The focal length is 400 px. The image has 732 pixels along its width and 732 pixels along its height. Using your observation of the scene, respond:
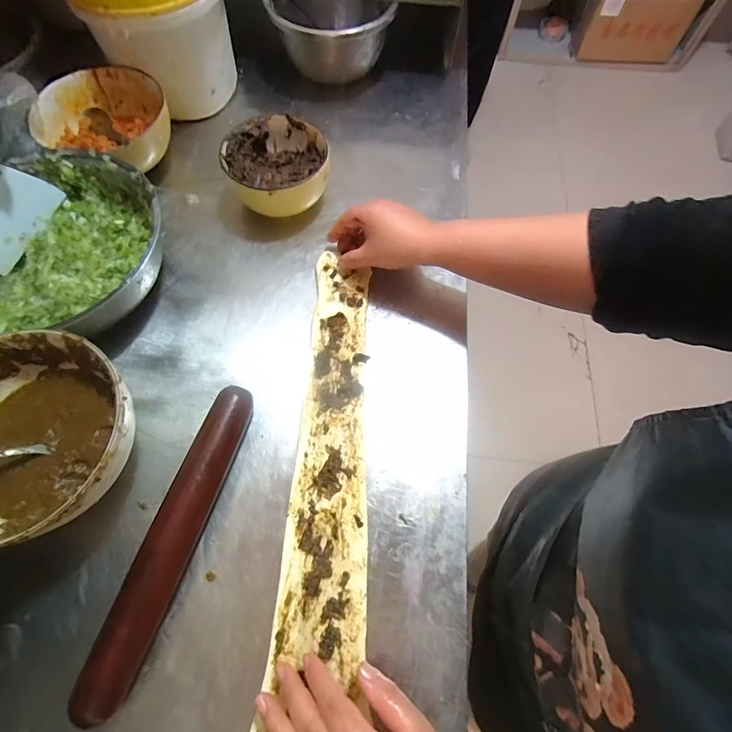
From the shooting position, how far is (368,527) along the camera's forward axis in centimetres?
37.0

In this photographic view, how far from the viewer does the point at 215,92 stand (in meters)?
0.572

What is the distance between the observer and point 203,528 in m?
0.362

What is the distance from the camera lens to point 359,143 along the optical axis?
567 mm

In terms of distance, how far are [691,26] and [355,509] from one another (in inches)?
110.90

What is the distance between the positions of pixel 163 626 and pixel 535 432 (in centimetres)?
129.0

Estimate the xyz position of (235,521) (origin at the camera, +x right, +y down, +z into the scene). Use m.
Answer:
(-0.120, 0.143, 0.368)

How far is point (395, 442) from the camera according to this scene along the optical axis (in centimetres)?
40.6

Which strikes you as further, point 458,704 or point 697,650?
point 458,704

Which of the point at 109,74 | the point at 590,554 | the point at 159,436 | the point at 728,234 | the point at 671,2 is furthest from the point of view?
the point at 671,2

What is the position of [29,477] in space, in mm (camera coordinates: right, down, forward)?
(-299, 99, 354)

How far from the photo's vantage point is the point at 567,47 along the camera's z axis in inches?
82.36

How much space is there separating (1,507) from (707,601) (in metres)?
0.490

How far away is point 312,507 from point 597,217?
0.353 metres

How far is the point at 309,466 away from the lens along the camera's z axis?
1.281 feet

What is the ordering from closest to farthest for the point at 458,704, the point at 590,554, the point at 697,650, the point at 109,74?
the point at 697,650 → the point at 590,554 → the point at 458,704 → the point at 109,74

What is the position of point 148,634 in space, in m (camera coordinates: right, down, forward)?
(-0.175, 0.216, 0.320)

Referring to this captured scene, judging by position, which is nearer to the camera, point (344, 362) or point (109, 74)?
point (344, 362)

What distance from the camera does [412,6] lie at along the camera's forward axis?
0.567 meters

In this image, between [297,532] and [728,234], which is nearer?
[728,234]

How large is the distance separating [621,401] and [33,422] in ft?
5.166

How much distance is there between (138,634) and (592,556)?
33.8 cm

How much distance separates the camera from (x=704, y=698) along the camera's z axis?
15.7cm
